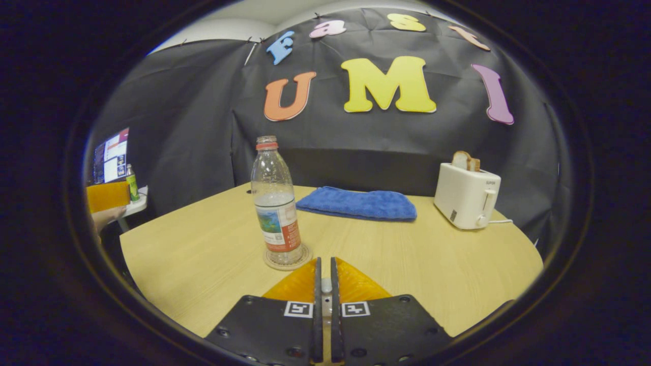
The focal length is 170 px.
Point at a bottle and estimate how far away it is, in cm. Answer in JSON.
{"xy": [272, 188], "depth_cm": 21.9}
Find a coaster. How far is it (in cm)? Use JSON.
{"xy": [306, 255], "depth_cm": 28.4}
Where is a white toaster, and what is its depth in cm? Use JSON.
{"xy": [466, 188], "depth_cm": 31.0}
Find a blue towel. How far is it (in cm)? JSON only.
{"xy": [378, 205], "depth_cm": 46.9}
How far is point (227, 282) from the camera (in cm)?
20.1
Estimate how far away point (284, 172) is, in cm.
22.5
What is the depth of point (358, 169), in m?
0.717
